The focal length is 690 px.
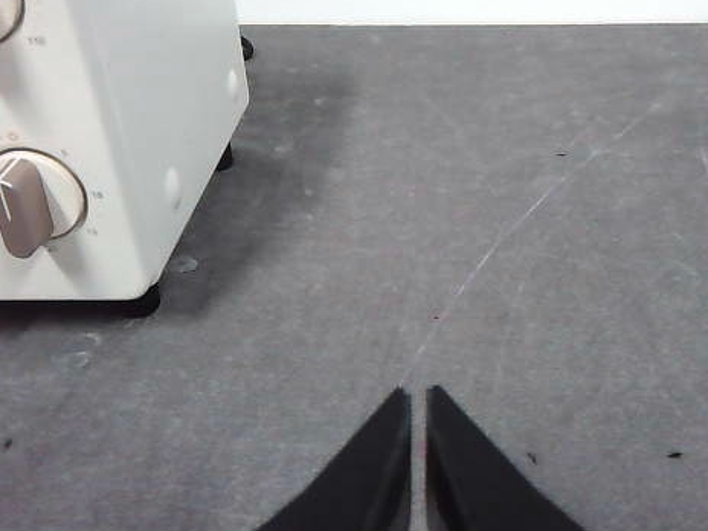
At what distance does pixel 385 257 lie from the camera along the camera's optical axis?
0.358 m

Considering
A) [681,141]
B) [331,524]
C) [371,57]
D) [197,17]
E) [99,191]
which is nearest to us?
[331,524]

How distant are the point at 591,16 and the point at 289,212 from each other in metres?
0.432

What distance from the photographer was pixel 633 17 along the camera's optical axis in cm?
65.4

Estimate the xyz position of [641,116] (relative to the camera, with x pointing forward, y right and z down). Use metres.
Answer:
(0.485, 0.210, -0.109)

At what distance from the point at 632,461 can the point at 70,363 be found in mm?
231

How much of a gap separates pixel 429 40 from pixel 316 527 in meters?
0.618

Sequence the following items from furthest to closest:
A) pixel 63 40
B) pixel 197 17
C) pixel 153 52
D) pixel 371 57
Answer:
pixel 371 57, pixel 197 17, pixel 153 52, pixel 63 40

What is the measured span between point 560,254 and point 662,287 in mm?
53

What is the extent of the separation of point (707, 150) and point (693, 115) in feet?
0.185

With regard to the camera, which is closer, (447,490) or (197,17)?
(447,490)

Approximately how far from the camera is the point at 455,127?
48.3 centimetres

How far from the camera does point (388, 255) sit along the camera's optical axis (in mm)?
360

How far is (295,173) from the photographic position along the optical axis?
17.21 inches

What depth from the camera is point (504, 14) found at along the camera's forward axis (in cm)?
66.4

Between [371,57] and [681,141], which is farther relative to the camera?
[371,57]

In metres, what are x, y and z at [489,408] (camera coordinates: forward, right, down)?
(0.271, 0.054, 0.057)

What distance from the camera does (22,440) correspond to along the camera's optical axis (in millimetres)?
274

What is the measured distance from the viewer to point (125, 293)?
0.294m

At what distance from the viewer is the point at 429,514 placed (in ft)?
0.362

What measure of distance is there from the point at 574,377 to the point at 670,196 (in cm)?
17.2

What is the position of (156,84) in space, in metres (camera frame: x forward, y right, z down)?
(0.295, -0.082, -0.076)

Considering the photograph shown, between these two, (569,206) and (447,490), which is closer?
(447,490)
